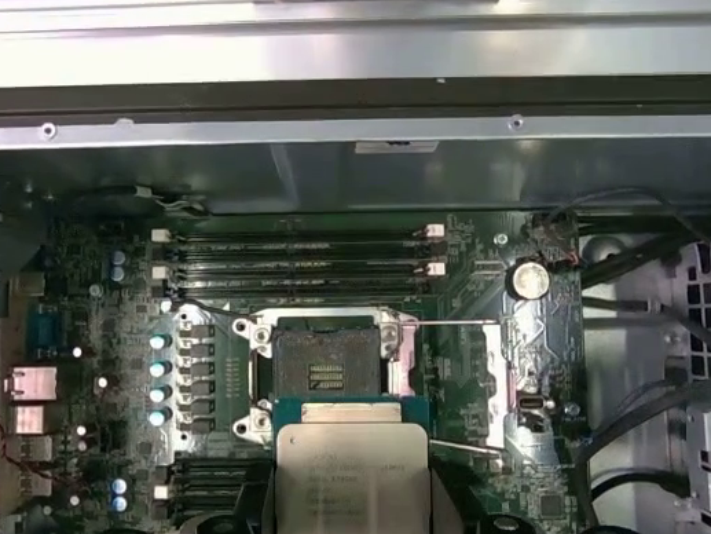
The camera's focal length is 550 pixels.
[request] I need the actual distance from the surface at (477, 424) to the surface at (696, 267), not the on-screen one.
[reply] The segment joining the surface at (477, 424) and the surface at (696, 267) has a length of 14.9 centimetres.
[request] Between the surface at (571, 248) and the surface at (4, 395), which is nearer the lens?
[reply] Between the surface at (4, 395) and the surface at (571, 248), the one more in the foreground is the surface at (4, 395).
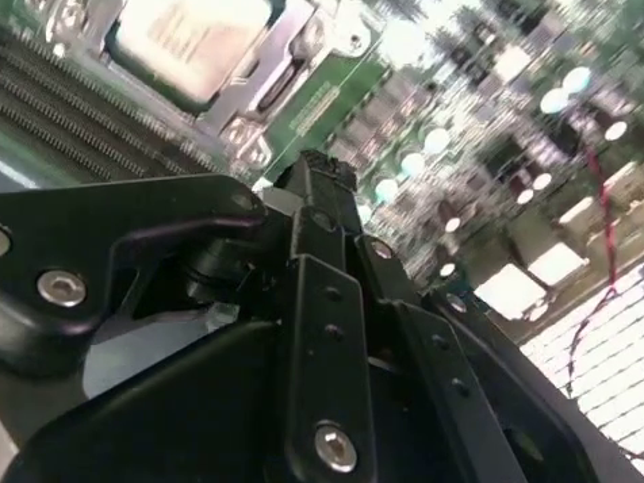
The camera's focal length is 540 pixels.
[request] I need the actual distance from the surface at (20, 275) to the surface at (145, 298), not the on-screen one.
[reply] The segment joining the surface at (20, 275) and the surface at (145, 298) has a length of 3.5 centimetres.
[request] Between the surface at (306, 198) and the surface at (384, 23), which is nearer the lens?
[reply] Between the surface at (384, 23) and the surface at (306, 198), the one more in the foreground is the surface at (306, 198).
